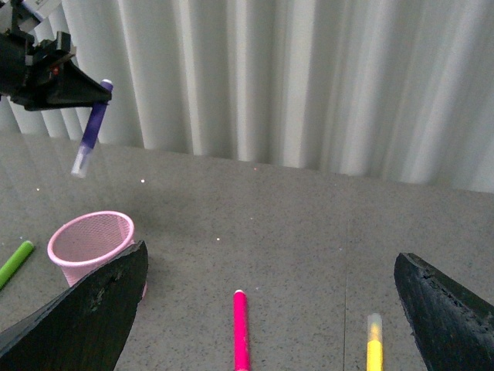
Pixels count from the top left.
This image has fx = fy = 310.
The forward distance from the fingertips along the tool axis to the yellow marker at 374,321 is 153 millimetres.
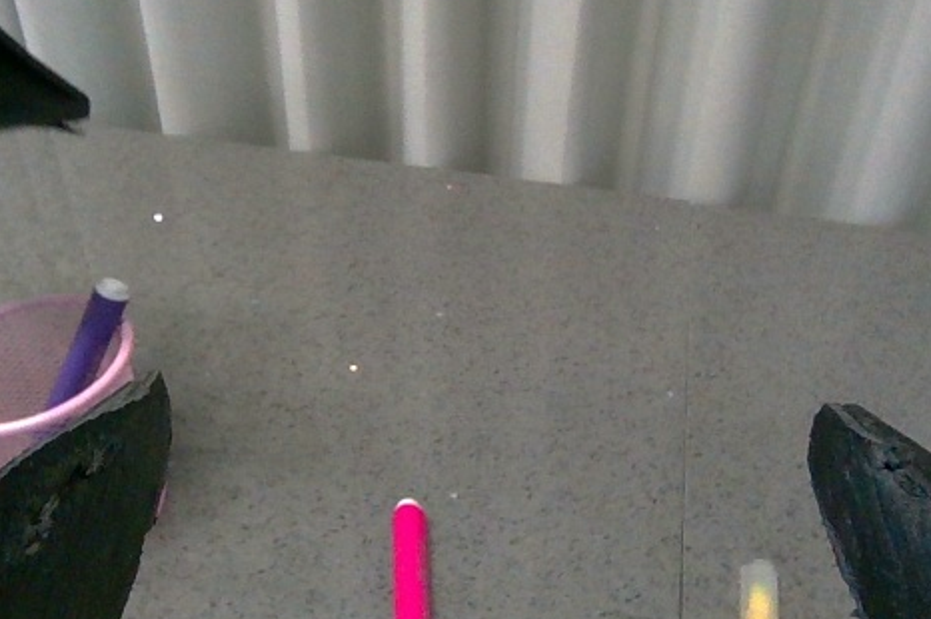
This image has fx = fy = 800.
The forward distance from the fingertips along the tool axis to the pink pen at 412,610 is 134 millimetres.
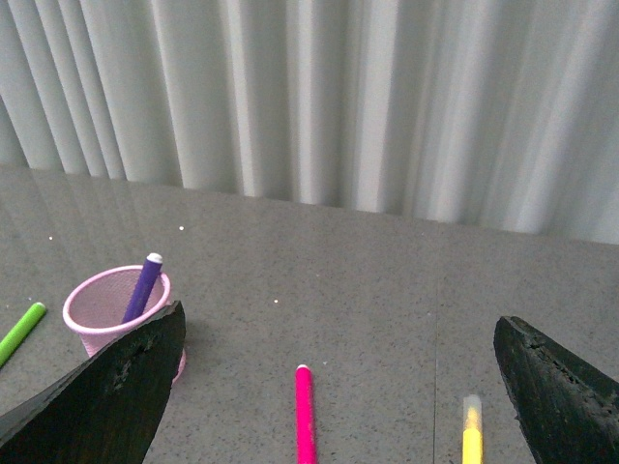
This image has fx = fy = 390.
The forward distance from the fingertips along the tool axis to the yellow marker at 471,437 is 116 millimetres.
